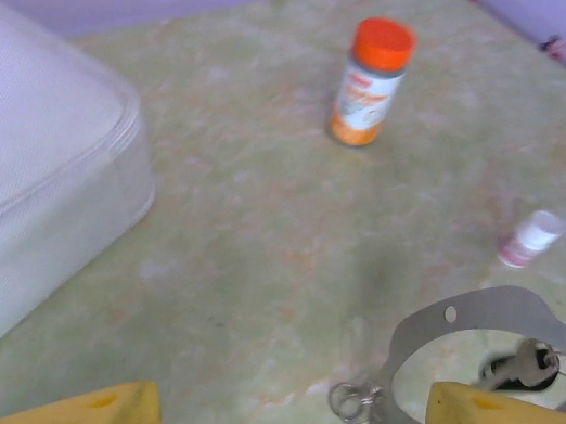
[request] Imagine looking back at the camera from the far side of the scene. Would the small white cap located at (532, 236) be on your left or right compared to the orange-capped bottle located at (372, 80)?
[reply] Left
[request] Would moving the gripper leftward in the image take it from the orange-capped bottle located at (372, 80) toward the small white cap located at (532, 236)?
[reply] No
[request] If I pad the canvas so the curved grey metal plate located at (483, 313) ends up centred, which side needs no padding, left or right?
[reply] Left
